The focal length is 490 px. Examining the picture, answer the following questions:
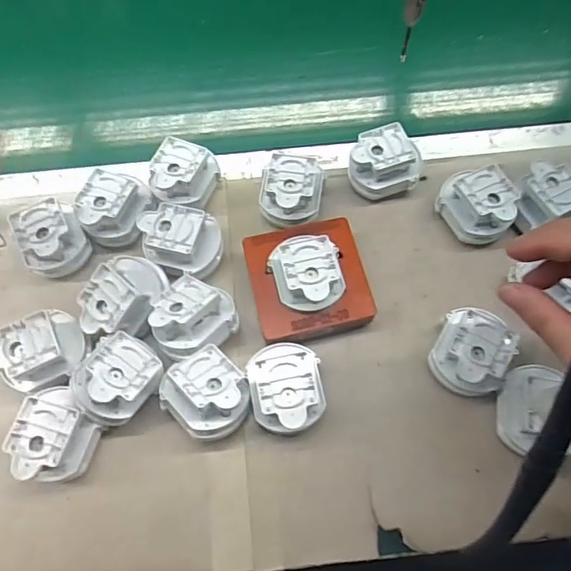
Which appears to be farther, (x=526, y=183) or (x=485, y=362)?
(x=526, y=183)

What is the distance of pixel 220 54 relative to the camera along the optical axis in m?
0.728

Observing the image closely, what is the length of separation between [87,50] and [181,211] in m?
0.511

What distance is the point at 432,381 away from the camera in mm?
422

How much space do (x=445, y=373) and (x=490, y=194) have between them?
164mm

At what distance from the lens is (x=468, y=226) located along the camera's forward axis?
44.2 cm

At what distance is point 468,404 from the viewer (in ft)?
1.341

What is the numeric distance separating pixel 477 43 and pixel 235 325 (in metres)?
0.457

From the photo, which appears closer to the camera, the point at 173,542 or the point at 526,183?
the point at 173,542

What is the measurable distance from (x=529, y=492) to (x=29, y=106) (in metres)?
0.952

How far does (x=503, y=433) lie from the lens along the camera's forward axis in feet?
1.267

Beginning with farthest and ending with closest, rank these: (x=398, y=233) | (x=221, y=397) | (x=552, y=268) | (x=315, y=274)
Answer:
(x=398, y=233), (x=315, y=274), (x=221, y=397), (x=552, y=268)

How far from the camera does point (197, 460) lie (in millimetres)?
400

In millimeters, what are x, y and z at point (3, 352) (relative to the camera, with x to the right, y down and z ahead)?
(-222, 53, 384)

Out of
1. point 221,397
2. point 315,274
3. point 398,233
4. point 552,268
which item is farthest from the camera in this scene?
point 398,233

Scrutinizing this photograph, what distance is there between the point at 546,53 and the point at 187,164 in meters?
0.422

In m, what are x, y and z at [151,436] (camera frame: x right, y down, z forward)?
(-0.112, 0.127, 0.407)

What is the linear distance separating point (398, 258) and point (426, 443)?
16.3 cm

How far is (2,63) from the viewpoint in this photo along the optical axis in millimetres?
793

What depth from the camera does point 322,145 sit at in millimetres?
513

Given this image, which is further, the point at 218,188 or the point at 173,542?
the point at 218,188

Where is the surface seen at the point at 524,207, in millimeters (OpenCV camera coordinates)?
(217, -71, 443)

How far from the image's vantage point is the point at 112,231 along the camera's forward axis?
1.483 ft
